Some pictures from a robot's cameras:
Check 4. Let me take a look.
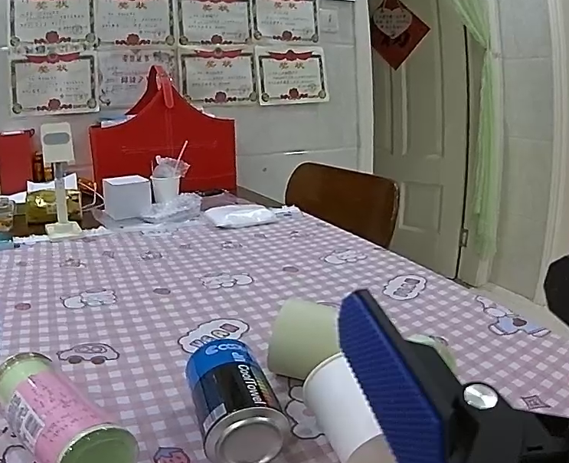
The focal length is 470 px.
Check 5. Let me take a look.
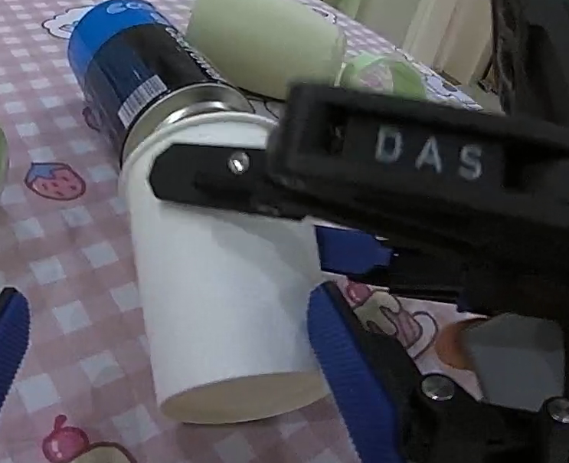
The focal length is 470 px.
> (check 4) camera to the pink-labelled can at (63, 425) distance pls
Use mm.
278
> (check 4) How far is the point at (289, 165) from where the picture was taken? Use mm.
1710
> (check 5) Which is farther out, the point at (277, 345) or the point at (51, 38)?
point at (51, 38)
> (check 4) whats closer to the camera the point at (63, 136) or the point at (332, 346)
point at (332, 346)
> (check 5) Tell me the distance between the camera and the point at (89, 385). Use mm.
145
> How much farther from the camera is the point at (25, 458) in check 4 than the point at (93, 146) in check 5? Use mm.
79
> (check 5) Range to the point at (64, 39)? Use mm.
312
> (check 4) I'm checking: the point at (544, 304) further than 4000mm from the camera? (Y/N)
N
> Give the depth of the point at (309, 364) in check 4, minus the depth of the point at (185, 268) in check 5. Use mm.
306
